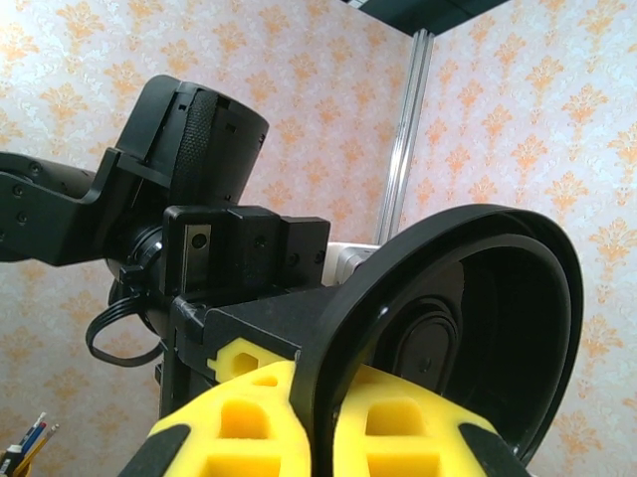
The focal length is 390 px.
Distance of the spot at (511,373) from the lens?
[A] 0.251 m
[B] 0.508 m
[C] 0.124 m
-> C
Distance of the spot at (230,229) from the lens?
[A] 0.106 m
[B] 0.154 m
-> B
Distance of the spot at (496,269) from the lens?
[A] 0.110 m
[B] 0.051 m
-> A
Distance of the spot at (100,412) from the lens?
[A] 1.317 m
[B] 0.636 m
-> B
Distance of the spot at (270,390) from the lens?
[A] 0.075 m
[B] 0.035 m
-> A
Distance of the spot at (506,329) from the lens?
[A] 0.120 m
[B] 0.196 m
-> A
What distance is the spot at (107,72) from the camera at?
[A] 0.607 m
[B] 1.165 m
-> A
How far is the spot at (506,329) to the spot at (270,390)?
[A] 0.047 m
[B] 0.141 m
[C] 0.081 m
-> C
